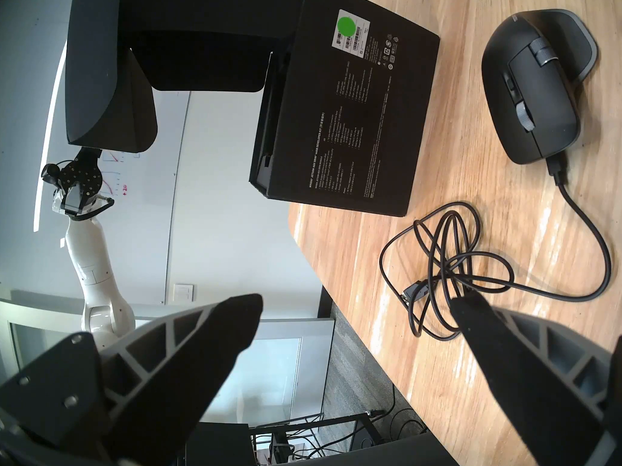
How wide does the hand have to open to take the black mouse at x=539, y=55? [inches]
Approximately 2.5in.
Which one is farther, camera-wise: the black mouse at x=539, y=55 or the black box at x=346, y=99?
The black box is the farther one.
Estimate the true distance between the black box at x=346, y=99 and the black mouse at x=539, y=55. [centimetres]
~16.9cm
